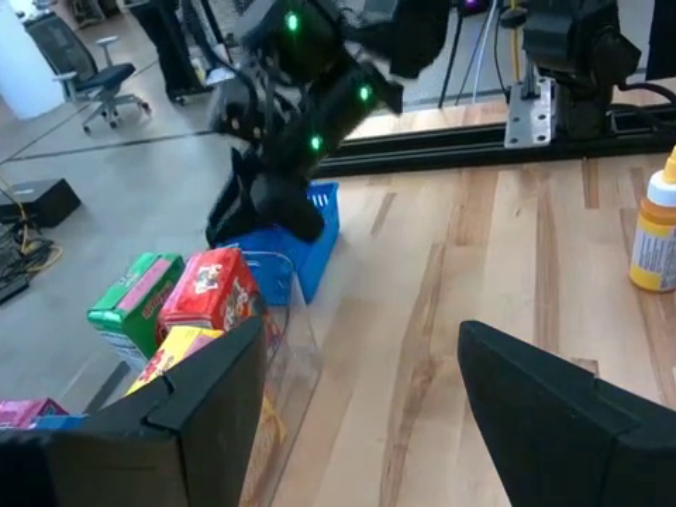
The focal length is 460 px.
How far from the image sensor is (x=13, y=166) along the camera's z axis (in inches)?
171.61

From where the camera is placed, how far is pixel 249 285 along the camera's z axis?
1.172 ft

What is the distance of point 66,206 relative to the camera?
308.4cm

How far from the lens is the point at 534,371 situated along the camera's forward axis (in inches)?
3.09

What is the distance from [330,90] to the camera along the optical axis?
0.385 metres

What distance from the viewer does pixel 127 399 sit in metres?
0.066

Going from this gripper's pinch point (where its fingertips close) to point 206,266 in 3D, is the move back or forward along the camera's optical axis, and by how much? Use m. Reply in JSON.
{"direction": "forward", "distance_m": 0.224}

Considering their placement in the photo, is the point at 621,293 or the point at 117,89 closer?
the point at 621,293

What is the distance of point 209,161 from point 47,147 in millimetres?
2446

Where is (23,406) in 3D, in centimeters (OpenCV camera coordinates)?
(-19.6, 9.5, 27.3)

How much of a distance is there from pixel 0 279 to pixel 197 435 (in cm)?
325.6

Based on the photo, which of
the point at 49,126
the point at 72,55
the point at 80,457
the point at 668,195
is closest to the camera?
the point at 80,457

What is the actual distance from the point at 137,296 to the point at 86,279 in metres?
2.348

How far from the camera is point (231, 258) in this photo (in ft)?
1.109

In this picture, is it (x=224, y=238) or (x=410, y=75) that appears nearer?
(x=410, y=75)

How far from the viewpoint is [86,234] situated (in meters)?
2.775

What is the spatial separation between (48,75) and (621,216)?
5.896 metres

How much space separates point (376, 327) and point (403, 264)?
3.38 inches

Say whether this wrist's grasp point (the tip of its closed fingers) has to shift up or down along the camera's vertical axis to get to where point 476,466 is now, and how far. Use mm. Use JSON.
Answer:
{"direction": "down", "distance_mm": 120}

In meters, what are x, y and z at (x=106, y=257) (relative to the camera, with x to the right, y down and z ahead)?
(-1.292, 0.019, 2.489)

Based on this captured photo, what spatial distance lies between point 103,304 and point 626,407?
1.138ft

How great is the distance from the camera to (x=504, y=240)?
1.502 ft

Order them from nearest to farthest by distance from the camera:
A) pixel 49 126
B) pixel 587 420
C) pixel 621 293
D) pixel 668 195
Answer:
pixel 587 420
pixel 668 195
pixel 621 293
pixel 49 126

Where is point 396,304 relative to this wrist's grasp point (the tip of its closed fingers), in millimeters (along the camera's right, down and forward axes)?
(48, 28, 322)

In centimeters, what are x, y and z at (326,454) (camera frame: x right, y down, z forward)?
(-0.9, 14.8, 33.4)

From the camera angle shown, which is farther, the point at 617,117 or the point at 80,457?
the point at 617,117

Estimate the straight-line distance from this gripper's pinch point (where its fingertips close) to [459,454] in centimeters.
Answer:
24.3
